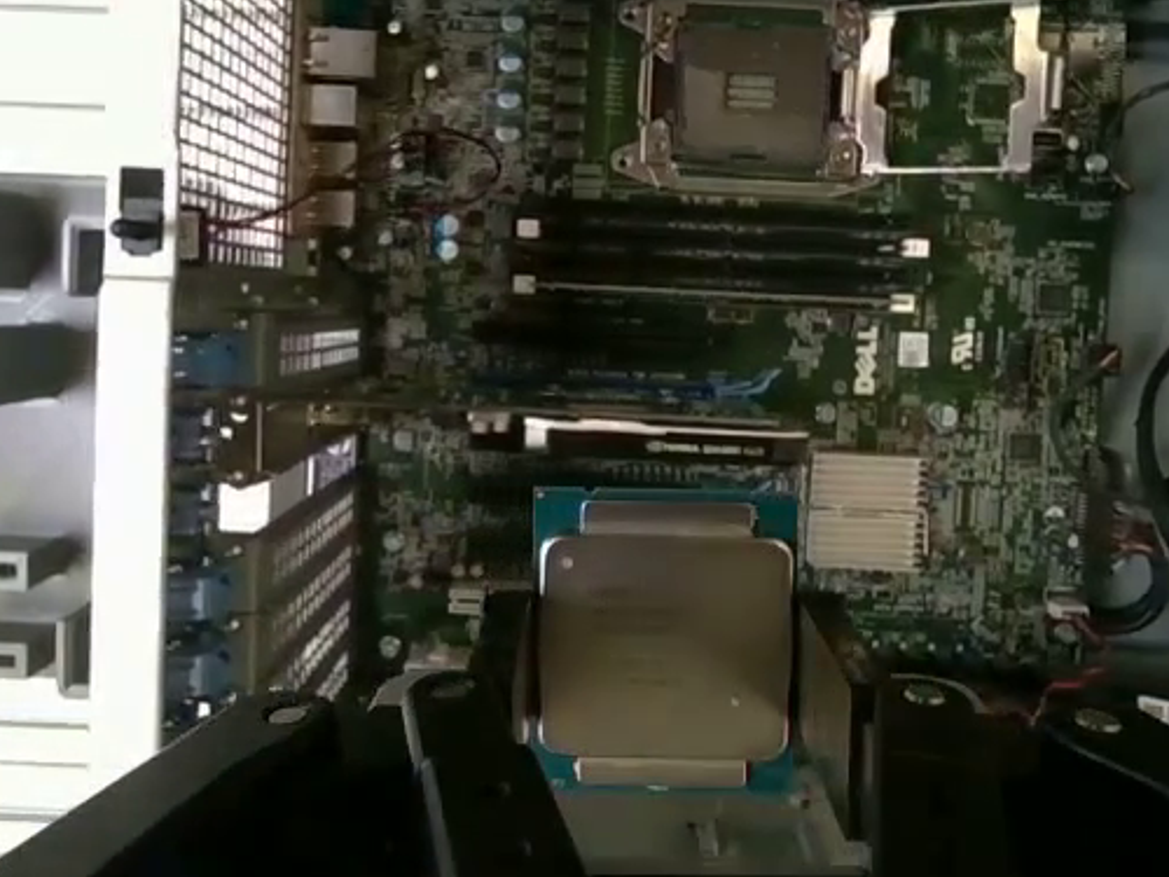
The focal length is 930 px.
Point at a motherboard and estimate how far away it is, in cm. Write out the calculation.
Position in the image: (735, 162)
Edges: (340, 264), (1107, 264)
Size in the image = 1107 − 340 = 767 px
Physical size ≈ 29.5 cm
Depth = focal length × physical size ÷ size in the image = 930 × 29.5 ÷ 767 = 35.8 cm
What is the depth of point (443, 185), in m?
0.352
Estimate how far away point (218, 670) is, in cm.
24.4
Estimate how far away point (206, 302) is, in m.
0.253
